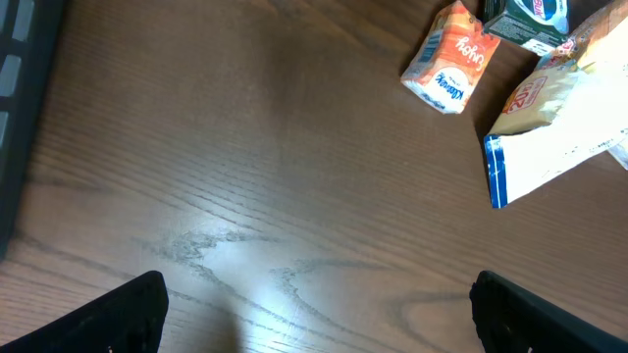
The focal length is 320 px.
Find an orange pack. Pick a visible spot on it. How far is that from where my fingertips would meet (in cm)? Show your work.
Where the fingertips would meet: at (312, 290), depth ≈ 9.5 cm
Orange pack: at (442, 76), depth ≈ 24.7 cm
Ahead = object depth - fingertip depth = 24.7 - 9.5 = 15.2 cm
Right of the fingertips ≈ 9.9 cm
Down from the fingertips ≈ -11.2 cm
Straight-line distance = sqrt(ahead^2 + right^2 + down^2) = sqrt(15.2^2 + 9.9^2 + (-11.2)^2) = 21.3 cm
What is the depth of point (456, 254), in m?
0.312
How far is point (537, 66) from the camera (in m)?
0.270
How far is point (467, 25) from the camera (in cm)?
24.6
